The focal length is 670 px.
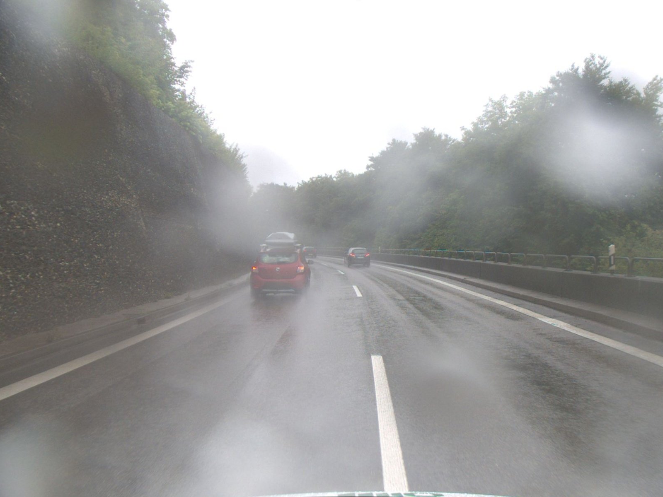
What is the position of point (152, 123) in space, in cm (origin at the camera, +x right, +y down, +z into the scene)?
(-601, -401, 2270)

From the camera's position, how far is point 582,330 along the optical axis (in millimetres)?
12348

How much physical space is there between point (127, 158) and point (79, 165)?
3667 millimetres

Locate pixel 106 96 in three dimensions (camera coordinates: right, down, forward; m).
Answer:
(-6.09, -3.93, 18.37)

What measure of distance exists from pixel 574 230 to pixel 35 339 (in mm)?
31845

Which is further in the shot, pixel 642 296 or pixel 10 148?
pixel 642 296

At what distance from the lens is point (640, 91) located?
1602 inches

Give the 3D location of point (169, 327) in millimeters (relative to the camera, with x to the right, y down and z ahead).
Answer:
(-3080, 1440, 12841)

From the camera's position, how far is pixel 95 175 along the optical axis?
617 inches

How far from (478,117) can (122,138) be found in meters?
37.4

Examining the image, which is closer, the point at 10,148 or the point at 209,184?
the point at 10,148

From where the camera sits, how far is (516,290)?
20.6m

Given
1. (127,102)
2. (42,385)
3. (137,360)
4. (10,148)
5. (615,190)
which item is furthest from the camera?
(615,190)

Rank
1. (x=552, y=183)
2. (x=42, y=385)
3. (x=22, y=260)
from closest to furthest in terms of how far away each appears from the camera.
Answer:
(x=42, y=385) → (x=22, y=260) → (x=552, y=183)

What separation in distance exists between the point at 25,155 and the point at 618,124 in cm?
3129

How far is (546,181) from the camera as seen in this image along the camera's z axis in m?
37.5

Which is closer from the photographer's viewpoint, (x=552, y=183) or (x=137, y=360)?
(x=137, y=360)

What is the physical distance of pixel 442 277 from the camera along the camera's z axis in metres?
32.8

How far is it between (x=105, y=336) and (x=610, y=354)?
839 cm

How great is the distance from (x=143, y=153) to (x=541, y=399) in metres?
16.2

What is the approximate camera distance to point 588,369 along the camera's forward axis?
853cm

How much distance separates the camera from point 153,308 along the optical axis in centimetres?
1600

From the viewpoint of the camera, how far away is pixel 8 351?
9259mm
